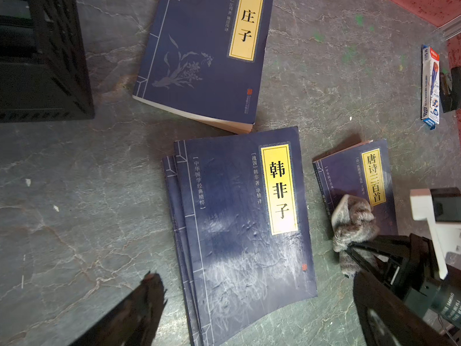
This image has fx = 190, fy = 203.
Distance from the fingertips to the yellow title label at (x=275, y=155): 132 millimeters.
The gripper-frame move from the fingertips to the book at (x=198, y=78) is 70 millimeters to the left, 76 millimeters up and 184 millimeters forward.
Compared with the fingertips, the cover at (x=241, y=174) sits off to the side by 19 millimeters to the left.
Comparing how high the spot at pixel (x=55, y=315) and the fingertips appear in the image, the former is lower.
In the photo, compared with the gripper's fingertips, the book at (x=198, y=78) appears higher.
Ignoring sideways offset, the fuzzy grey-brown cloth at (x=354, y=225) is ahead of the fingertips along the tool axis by 155 millimeters.
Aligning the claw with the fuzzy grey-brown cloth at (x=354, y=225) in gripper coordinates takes 138 millimeters to the right and 103 millimeters down.
